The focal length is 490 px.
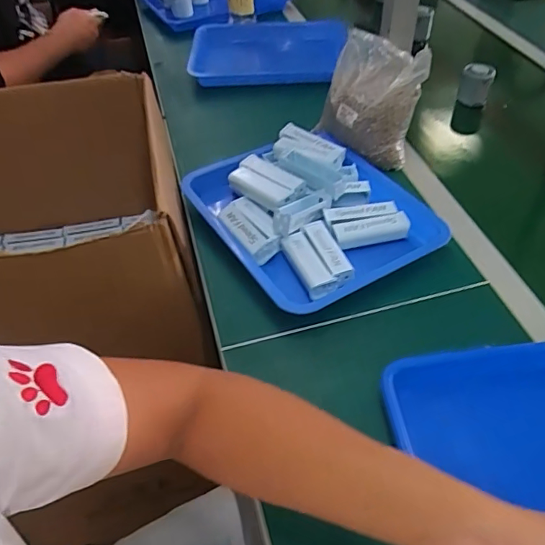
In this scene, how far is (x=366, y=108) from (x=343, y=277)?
303 millimetres

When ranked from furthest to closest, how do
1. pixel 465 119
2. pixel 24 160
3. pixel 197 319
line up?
pixel 465 119
pixel 24 160
pixel 197 319

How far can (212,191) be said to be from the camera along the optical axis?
0.786 m

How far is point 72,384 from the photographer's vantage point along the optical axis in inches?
11.15

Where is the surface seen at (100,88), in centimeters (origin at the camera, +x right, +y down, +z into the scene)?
(-25.7, -27.4, 79.9)

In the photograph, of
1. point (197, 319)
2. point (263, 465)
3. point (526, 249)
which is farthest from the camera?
point (526, 249)

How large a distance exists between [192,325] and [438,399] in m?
0.396

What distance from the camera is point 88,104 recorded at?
79.6 cm

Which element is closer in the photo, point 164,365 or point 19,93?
point 164,365

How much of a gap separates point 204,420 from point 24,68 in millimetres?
1273

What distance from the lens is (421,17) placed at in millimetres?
1166

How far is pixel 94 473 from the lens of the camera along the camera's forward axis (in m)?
0.284

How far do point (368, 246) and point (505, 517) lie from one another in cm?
41.9

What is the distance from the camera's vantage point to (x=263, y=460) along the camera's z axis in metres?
0.329

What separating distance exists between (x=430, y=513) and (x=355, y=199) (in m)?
0.497

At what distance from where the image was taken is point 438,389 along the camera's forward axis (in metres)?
0.504

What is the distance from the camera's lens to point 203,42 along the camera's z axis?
1183 mm

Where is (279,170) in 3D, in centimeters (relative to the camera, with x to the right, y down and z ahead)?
(1.3, -14.2, 71.8)

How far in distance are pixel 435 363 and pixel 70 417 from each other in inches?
14.45

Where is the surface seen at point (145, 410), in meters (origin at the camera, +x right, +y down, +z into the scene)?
(-0.087, 0.097, 0.338)

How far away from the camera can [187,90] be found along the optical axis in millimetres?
1109

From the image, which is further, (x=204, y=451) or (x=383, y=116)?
(x=383, y=116)

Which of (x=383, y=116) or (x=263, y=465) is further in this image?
(x=383, y=116)
